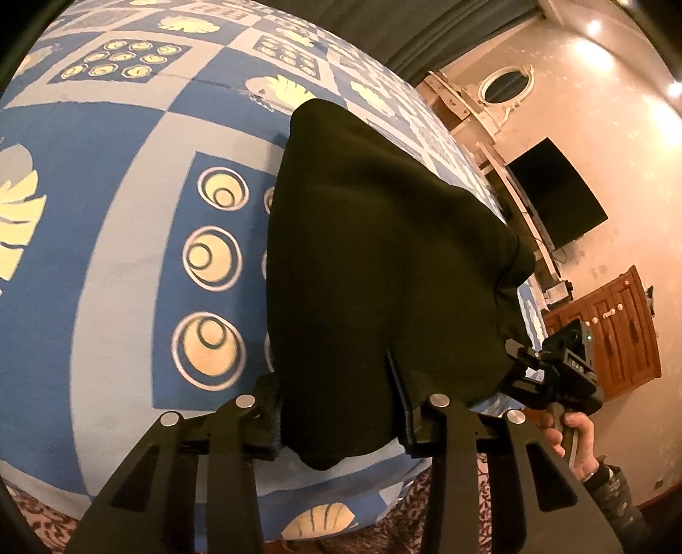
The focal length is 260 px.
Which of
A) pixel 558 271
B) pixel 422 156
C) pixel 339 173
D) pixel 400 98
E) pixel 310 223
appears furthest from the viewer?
pixel 558 271

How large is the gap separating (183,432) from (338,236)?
4.03 inches

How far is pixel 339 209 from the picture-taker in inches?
5.01

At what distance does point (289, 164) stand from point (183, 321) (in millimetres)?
103

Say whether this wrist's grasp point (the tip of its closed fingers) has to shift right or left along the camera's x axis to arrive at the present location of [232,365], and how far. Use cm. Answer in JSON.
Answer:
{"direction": "left", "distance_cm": 5.0}

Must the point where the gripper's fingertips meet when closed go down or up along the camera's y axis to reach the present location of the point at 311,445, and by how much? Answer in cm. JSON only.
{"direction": "down", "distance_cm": 2.6}

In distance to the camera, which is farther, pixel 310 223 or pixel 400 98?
pixel 400 98

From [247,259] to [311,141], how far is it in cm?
8.1

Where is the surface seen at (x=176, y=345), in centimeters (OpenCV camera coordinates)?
(-7.2, 2.6, 9.7)

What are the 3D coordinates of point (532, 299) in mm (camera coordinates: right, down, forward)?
(583, 38, 648)

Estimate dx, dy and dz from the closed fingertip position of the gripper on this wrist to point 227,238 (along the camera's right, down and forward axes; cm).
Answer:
(-6.3, -6.2, 0.5)

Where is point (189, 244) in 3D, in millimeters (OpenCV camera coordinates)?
(-79, -22, 119)

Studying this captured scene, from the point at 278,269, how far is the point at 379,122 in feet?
1.425

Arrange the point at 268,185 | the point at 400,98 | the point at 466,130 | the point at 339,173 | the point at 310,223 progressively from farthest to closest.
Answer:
the point at 466,130 → the point at 400,98 → the point at 268,185 → the point at 339,173 → the point at 310,223

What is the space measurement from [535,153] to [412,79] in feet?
5.997

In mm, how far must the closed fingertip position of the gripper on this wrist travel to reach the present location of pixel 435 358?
68

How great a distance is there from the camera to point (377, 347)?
10.9 cm

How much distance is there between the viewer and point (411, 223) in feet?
0.554

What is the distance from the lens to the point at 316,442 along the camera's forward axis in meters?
0.087

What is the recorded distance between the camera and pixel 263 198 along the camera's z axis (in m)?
0.164

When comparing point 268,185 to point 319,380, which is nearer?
point 319,380

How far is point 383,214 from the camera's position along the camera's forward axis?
14.8cm

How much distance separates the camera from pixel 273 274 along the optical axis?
116 millimetres

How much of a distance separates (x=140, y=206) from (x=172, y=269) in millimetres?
44

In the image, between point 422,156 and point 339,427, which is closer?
point 339,427

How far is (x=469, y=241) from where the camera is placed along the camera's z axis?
207 millimetres

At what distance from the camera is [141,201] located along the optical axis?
0.107m
